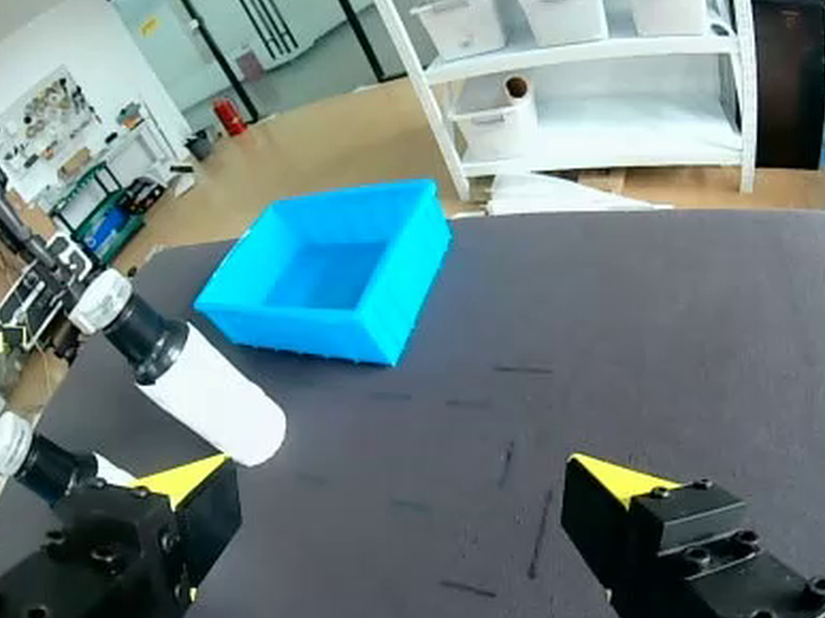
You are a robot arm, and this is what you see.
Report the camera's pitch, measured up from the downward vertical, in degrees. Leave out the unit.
47

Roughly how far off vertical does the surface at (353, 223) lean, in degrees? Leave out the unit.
7

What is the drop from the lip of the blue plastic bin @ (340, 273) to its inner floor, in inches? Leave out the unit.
2.7

